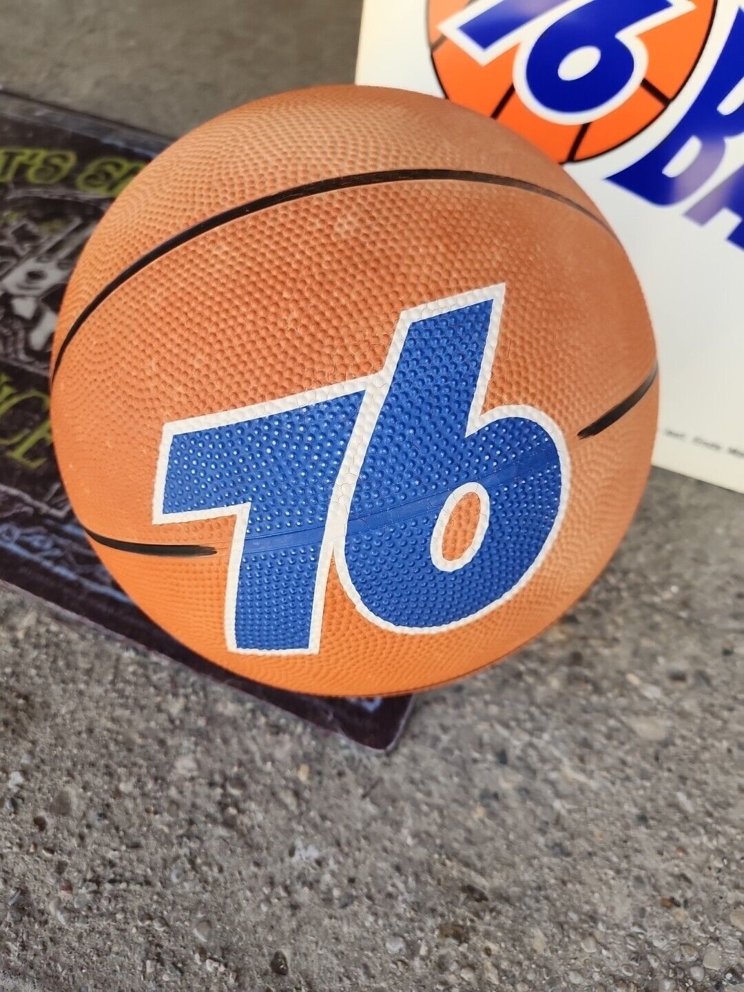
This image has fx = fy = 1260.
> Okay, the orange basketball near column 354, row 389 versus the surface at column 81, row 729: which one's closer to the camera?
The orange basketball near column 354, row 389.
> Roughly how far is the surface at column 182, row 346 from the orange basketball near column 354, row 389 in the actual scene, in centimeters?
~7.1cm.
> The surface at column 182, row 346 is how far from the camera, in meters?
~0.486m.
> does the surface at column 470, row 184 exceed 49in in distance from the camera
No.
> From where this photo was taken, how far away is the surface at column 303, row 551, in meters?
~0.492m.
